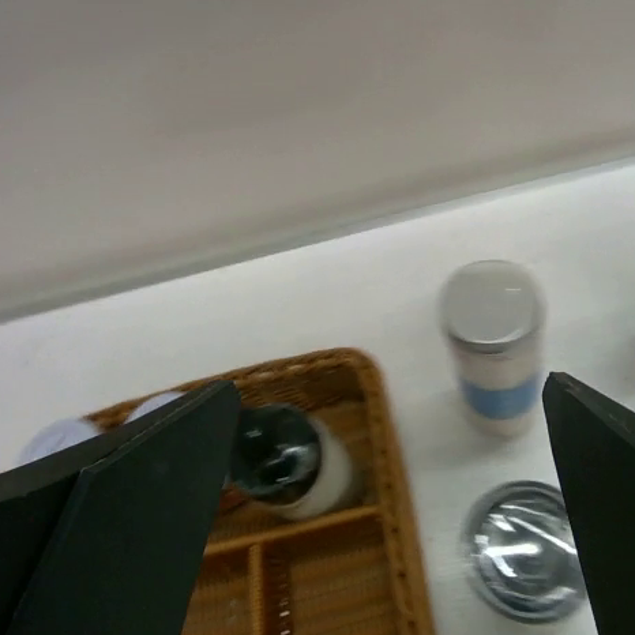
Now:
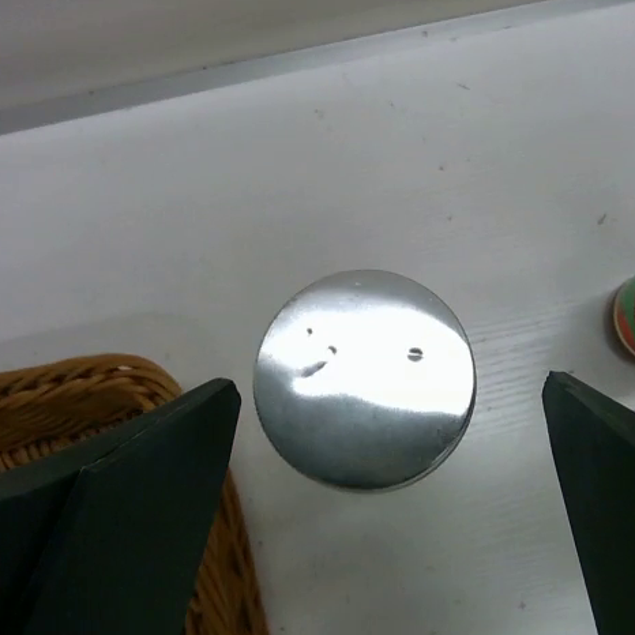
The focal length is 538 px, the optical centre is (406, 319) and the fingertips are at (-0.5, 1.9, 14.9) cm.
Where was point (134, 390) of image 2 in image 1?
[354, 365]
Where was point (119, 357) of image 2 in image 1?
[345, 349]
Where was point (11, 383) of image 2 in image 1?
[286, 363]
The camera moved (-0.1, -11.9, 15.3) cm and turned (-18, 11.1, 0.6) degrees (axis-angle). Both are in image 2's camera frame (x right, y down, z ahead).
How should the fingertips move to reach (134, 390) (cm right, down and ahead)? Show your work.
Match in image 1: (354, 365)
Lens distortion: small
Without the rotation = (354, 365) rotated by (18, -11.1, -0.6) degrees = (242, 193)
Parallax in y = 193 - 390 = -197 px
Pixels from centre = 193 - 319 = -126 px
Depth = (focal length * move down - pixels from centre * move ahead) / parallax = (538 * (-11.9) - (-126) * 15.3) / (-197) = (-6402.2 - (-1927.8)) / (-197) = -4474.4 / (-197) = 22.7 cm
Right of the camera = (x - centre x) * depth / focal length = (134 - 406) * 22.7 / 538 = -11.5 cm
Down from the camera = (y - centre y) * depth / focal length = (390 - 319) * 22.7 / 538 = 3.0 cm
From the fingertips = (right, down, depth) - fingertips = (-11.5, 3.0, 22.7) - (-0.5, 1.9, 14.9) = (-11.0, 1.1, 7.8) cm
Between the fingers? no
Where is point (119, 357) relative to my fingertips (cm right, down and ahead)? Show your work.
Match in image 1: (345, 349)
Lens distortion: small
Without the rotation = (345, 349) rotated by (18, -11.1, -0.6) degrees = (230, 175)
Parallax in y = 175 - 357 = -182 px
Pixels from centre = 175 - 319 = -144 px
Depth = (focal length * move down - pixels from centre * move ahead) / parallax = (538 * (-11.9) - (-144) * 15.3) / (-182) = (-6402.2 - (-2203.2)) / (-182) = -4199 / (-182) = 23.1 cm
Right of the camera ~ -12.5 cm
Down from the camera ~ 1.7 cm
From the fingertips = (right, down, depth) - fingertips = (-12.5, 1.7, 23.1) - (-0.5, 1.9, 14.9) = (-12.0, -0.2, 8.2) cm
Between the fingers? no
